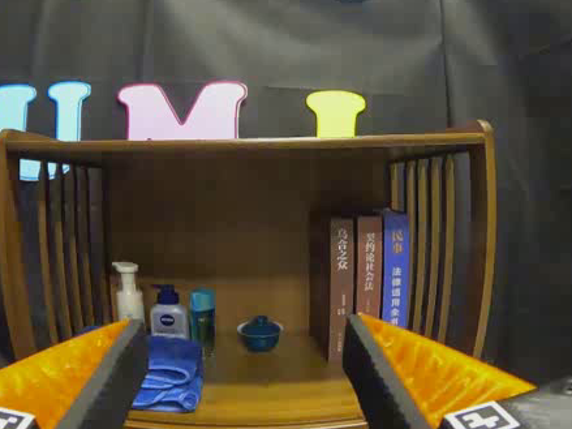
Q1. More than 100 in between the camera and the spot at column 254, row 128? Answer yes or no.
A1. no

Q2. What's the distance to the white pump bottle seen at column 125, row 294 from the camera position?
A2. 25.1 in

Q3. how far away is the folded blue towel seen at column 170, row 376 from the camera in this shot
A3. 19.5 in

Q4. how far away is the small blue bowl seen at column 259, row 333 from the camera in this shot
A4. 26.5 in

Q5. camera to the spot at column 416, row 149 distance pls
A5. 18.5 in

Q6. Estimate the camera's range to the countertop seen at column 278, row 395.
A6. 21.1 in

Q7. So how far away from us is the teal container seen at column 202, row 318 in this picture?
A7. 25.1 in

